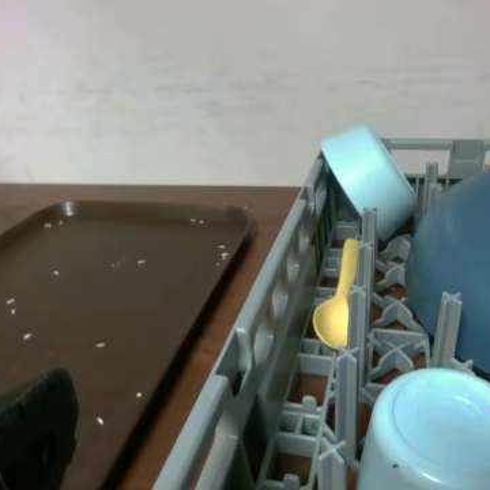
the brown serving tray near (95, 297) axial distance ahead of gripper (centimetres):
29.1
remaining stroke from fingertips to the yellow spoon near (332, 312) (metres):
0.210
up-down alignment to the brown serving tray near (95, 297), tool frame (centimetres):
15.3 down
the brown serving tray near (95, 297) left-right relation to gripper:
left
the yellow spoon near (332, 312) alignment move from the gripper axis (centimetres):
3.5 right, then 11.5 down
